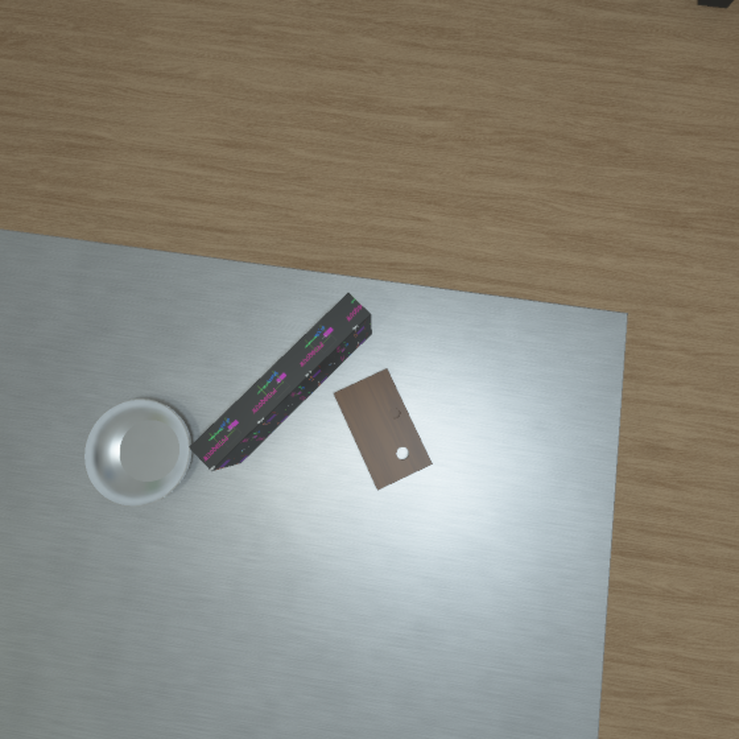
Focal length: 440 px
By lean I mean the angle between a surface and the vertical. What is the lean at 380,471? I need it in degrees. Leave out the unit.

90

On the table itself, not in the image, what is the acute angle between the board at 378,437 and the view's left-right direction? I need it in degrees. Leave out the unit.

65

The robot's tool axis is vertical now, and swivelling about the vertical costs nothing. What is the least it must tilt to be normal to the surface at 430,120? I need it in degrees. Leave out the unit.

0

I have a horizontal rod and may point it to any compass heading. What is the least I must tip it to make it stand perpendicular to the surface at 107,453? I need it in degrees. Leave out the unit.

54

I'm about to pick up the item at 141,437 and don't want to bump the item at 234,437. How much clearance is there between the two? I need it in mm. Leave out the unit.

25

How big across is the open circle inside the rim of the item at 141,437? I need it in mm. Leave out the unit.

112

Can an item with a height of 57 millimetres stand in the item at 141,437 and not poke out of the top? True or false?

False

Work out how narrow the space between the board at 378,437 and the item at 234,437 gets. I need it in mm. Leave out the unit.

18

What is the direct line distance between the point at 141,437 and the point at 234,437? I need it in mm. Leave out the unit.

161

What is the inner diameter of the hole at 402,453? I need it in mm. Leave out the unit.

14

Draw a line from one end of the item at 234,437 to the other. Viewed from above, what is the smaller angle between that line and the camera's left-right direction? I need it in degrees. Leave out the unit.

45

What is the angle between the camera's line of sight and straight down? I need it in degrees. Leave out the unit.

7

